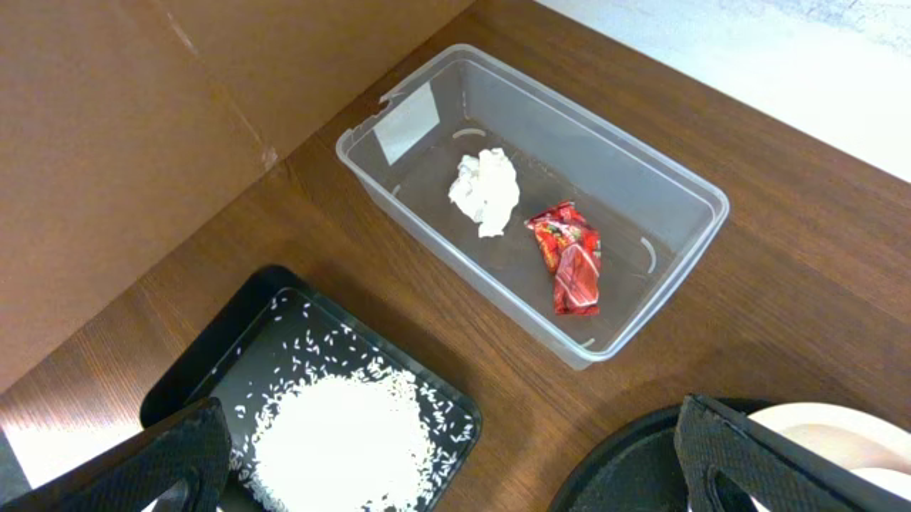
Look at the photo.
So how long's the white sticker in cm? About 8.0cm
